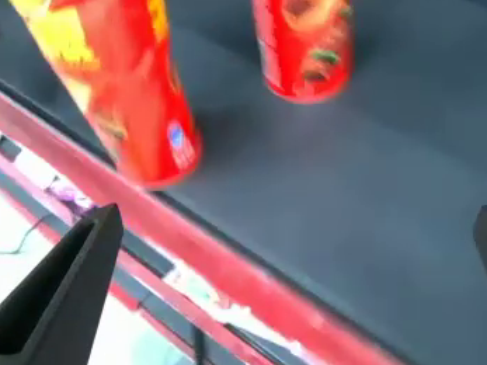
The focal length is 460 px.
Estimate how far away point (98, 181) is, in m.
0.349
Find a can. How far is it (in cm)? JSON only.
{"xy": [301, 10], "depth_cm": 27.0}
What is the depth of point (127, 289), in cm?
122.4
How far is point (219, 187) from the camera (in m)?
0.310
